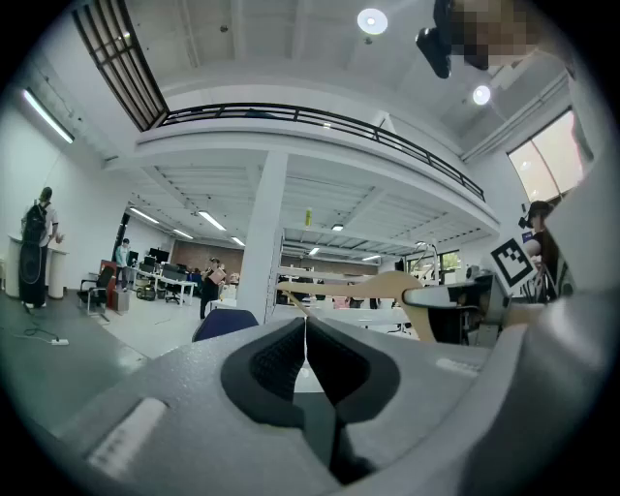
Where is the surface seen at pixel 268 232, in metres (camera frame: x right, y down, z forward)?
(-0.334, -0.116, 1.246)

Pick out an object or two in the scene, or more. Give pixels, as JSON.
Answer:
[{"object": "hanger", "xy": [387, 286]}]

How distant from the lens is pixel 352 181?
2172 millimetres

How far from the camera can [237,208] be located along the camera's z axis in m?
3.451

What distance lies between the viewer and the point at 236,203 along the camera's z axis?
10.535 ft

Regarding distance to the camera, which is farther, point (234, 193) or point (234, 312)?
point (234, 193)

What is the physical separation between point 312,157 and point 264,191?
66.8cm

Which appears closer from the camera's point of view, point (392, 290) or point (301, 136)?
point (392, 290)

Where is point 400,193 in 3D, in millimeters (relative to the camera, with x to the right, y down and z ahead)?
(1345, -766, 1835)

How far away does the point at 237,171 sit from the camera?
2132 mm

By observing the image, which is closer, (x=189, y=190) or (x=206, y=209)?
(x=189, y=190)

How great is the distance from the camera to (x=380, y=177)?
162.7cm

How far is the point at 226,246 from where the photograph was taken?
5.001 metres

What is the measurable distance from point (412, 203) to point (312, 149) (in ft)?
7.403

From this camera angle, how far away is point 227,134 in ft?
4.584

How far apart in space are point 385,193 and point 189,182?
11.932 feet

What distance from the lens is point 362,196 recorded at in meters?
2.496

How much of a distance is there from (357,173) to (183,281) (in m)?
5.488
